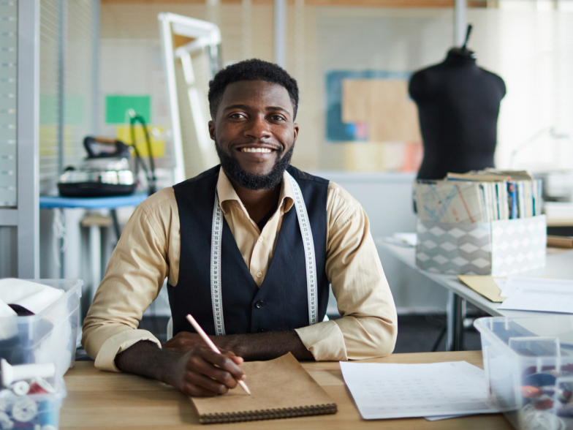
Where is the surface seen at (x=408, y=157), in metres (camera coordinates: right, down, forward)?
(0.95, -0.44, 4.07)

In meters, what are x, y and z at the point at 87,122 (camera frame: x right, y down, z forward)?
(-1.42, -0.66, 3.72)

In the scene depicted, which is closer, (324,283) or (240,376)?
(240,376)

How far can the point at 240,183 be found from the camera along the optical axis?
55.2 inches

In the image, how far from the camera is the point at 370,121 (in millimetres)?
4045

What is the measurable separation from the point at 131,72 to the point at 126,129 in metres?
0.42

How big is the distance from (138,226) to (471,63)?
1.92 meters

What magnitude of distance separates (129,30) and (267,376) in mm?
3493

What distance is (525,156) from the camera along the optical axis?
4.12 m

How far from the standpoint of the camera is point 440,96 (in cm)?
253

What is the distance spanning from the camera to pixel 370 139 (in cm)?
405

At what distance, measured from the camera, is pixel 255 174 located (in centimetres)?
139

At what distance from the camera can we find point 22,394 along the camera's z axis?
0.72 meters

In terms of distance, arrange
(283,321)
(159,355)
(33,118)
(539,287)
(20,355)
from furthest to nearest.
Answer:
1. (33,118)
2. (539,287)
3. (283,321)
4. (159,355)
5. (20,355)

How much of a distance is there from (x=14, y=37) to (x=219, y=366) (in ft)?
5.76

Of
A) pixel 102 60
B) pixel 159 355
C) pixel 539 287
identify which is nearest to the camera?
pixel 159 355

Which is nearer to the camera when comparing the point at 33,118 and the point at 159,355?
the point at 159,355

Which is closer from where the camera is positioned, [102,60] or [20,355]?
[20,355]

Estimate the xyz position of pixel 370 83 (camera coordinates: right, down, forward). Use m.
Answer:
(0.64, -1.00, 4.00)

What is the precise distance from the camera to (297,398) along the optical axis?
0.89 m

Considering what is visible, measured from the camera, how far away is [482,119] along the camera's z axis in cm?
253

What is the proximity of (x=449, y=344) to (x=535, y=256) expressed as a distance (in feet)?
1.57

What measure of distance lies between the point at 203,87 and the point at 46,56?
2.97 ft
